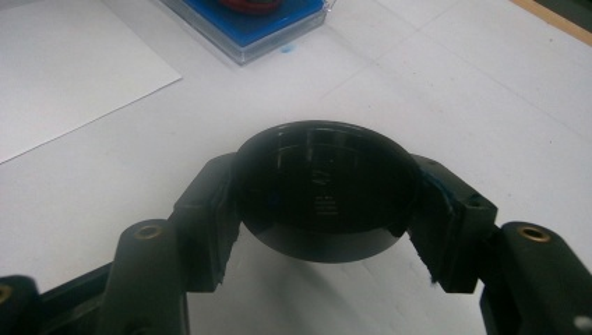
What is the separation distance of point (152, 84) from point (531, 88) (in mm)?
281

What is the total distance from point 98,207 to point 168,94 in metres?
0.072

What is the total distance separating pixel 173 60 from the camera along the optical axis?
18.5cm

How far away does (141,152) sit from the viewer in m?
0.149

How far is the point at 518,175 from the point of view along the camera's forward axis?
190mm

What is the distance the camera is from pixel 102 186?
13.6 cm

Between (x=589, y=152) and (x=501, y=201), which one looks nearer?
(x=501, y=201)

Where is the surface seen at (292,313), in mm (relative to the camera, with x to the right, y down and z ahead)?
(-1, 60, 124)

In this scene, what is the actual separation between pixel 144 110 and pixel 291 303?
12.3cm

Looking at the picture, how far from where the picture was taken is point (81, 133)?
0.148 m

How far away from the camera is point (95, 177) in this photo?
138 mm

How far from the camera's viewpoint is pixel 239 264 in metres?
0.130

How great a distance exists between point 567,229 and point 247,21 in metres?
0.230

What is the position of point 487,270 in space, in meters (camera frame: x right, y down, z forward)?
(0.044, 0.023, 0.068)

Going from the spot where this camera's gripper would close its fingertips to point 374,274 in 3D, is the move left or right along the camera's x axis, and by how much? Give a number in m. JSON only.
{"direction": "right", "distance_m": 0.028}

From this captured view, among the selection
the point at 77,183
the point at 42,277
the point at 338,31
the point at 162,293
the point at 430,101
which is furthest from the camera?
the point at 338,31

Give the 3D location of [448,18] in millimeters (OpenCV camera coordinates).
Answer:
(141, -137, 278)

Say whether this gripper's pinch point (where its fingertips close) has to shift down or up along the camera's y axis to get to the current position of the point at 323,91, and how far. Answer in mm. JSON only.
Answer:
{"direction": "up", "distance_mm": 56}

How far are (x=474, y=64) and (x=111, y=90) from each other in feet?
0.863

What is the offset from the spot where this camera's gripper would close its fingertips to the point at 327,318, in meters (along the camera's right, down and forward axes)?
(0.004, 0.056, 0.013)

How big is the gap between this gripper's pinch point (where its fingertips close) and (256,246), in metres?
0.045

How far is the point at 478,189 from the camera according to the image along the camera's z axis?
17.8 centimetres

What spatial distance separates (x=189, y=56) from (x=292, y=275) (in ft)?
0.478

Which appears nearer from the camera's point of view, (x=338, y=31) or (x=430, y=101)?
(x=430, y=101)

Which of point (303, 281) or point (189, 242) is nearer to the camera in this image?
point (189, 242)

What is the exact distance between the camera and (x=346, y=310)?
12.8cm

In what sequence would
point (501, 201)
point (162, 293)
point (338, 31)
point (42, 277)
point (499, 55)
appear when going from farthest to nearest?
point (499, 55)
point (338, 31)
point (501, 201)
point (42, 277)
point (162, 293)
